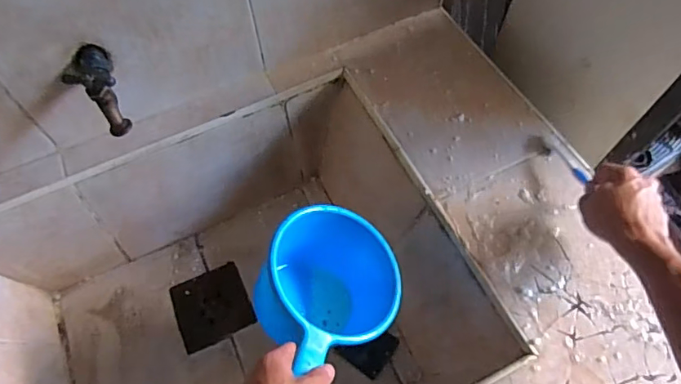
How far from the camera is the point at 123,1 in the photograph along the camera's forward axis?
0.547 metres

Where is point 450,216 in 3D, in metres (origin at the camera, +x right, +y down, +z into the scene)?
(0.134, 0.030, 0.596)

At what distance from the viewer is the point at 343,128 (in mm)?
753

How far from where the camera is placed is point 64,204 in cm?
67.8

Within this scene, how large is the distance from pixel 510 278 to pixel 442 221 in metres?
0.102

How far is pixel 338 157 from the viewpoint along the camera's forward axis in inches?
30.66

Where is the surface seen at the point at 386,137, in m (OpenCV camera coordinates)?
(0.063, -0.074, 0.668)

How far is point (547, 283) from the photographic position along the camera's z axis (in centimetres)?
54.6

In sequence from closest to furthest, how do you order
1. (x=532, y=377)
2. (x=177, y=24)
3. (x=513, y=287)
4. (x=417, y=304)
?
1. (x=532, y=377)
2. (x=513, y=287)
3. (x=177, y=24)
4. (x=417, y=304)

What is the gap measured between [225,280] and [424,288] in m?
0.310

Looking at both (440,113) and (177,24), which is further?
(440,113)

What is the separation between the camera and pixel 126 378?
696 mm

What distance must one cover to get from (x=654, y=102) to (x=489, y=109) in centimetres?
20.0

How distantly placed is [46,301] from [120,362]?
154 mm

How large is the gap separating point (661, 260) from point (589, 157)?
363mm

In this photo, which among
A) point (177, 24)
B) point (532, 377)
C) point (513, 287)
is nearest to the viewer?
point (532, 377)

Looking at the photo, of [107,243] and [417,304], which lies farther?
[107,243]

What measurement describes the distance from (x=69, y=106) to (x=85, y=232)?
0.201 metres

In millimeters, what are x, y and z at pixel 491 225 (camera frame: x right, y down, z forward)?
(181, 40, 585)

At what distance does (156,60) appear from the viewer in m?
0.628

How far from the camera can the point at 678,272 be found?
15.86 inches

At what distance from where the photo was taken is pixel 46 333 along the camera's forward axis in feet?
2.341

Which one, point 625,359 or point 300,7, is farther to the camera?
point 300,7
